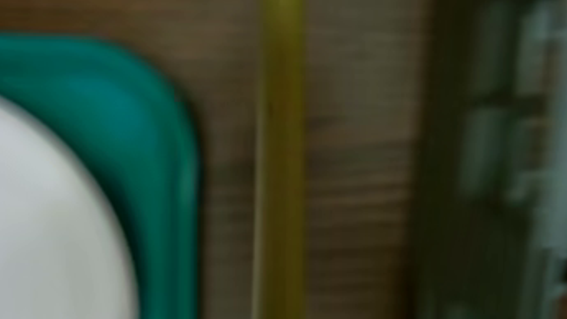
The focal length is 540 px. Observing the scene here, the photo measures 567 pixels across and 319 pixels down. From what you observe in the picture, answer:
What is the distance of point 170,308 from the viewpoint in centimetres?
22.5

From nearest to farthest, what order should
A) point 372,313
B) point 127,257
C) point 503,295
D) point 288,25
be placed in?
point 288,25
point 503,295
point 127,257
point 372,313

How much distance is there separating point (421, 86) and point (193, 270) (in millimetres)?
119

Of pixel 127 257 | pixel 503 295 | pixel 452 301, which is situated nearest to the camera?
pixel 503 295

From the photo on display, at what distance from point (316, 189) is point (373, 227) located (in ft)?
0.10

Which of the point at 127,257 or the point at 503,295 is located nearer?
the point at 503,295

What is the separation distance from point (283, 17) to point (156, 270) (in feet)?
0.52

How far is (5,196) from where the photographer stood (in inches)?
8.49

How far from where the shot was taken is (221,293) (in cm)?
23.1

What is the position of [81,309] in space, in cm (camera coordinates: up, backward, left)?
(-6.4, -22.1, 8.5)

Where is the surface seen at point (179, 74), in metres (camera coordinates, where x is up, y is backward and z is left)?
(0.035, -0.221, 0.042)

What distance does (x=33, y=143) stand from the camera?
203mm

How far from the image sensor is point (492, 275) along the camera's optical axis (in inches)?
5.91

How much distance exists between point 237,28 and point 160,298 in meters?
0.12

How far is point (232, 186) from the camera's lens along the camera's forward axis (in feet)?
0.74

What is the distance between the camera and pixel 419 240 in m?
0.23

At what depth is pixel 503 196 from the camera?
14.7 cm

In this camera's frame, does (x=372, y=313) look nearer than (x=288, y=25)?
No

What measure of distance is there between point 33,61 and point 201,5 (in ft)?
0.23

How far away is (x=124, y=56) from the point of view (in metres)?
0.20

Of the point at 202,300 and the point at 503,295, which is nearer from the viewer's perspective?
the point at 503,295

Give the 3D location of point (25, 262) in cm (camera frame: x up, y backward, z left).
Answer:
(-4.3, -22.1, 10.9)

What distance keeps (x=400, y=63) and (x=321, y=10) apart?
3.8 centimetres
